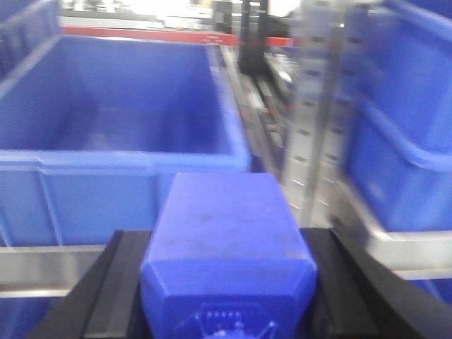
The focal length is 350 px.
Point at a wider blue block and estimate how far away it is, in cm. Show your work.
Pixel: (228, 268)
Endpoints: (145, 256), (311, 256)
Span in the image = 311 - 145 = 166 px
Physical span ~ 3.8 cm
Distance = focal length * physical span / span in the image = 350 * 3.8 / 166 = 8.0 cm
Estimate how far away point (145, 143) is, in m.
0.741
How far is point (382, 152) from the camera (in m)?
0.543
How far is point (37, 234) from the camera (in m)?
0.471
